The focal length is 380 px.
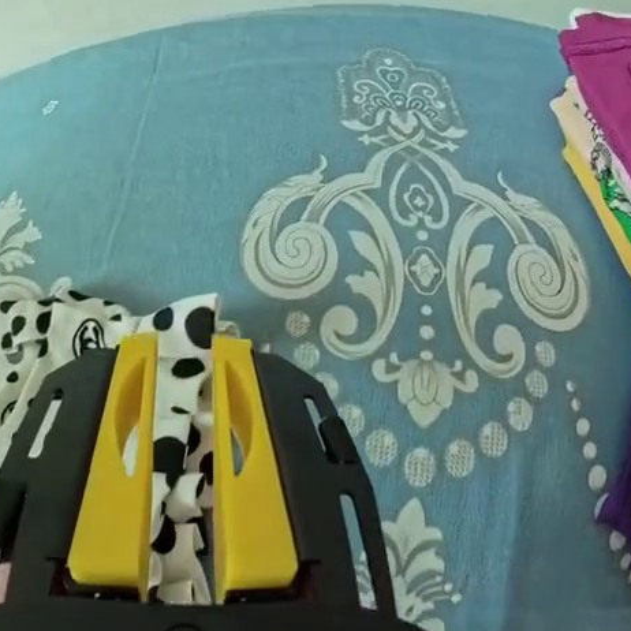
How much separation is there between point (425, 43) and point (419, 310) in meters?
0.300

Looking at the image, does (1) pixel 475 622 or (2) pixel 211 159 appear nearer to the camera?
(1) pixel 475 622

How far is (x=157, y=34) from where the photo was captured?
37.9 cm

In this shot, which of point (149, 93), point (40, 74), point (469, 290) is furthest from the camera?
point (40, 74)

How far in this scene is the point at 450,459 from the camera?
0.208 meters

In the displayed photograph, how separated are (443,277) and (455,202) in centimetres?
6.3

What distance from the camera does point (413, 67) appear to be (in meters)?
0.331

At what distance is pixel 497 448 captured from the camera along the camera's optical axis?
0.210 m

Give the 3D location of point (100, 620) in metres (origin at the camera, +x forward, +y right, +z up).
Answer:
(0.036, -0.027, -0.043)

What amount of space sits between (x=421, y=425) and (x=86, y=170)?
0.352 metres

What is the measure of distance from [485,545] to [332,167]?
0.879ft

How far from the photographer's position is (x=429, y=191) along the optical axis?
0.276 metres

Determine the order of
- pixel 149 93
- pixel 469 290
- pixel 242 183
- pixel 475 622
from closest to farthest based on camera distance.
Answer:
pixel 475 622 < pixel 469 290 < pixel 242 183 < pixel 149 93

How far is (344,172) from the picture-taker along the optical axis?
0.932 feet

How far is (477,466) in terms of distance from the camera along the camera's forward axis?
0.206 metres

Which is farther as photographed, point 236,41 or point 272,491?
point 236,41

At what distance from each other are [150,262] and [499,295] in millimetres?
244

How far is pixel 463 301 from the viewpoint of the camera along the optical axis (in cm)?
24.5

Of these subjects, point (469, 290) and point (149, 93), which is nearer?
point (469, 290)

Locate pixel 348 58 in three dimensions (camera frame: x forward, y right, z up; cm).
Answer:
(33.8, 4.9, 24.8)

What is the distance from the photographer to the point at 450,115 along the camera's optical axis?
12.04 inches

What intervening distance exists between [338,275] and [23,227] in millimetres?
296

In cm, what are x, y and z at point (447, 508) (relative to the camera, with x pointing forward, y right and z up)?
(19.8, 8.0, -10.3)
